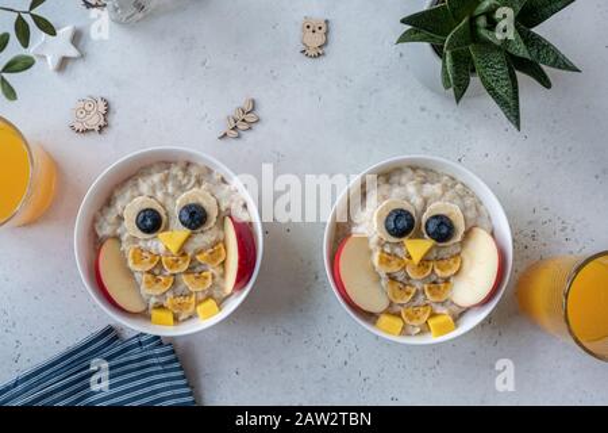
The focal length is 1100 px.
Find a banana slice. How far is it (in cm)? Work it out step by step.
Pixel: (443, 223)
Edge pixels: (428, 206), (460, 240)
Span in pixels = √((460 - 428)² + (240 - 206)²) = 47 px
Real span ≈ 3.6 cm
Distance from the camera = focal length × real span / span in pixels = 1100 × 3.6 / 47 = 84.3 cm
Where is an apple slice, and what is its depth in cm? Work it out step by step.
Pixel: (477, 269)
Edge pixels: (470, 306), (484, 230)
Span in pixels = √((484 - 470)² + (306 - 230)²) = 77 px
Real span ≈ 6.1 cm
Distance from the camera = focal length × real span / span in pixels = 1100 × 6.1 / 77 = 87.1 cm
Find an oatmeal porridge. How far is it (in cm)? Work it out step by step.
Pixel: (416, 253)
Edge pixels: (385, 332), (446, 175)
Span in pixels = √((446 - 385)² + (332 - 175)²) = 168 px
Real span ≈ 13.5 cm
Distance from the camera = focal length × real span / span in pixels = 1100 × 13.5 / 168 = 88.4 cm
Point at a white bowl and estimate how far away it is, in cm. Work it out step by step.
Pixel: (91, 238)
Edge pixels: (122, 158), (189, 333)
Span in pixels = √((189 - 122)² + (333 - 158)²) = 187 px
Real span ≈ 15.1 cm
Distance from the camera = focal length × real span / span in pixels = 1100 × 15.1 / 187 = 88.8 cm
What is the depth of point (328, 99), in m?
0.94
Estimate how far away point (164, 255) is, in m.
0.88
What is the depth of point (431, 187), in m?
0.88
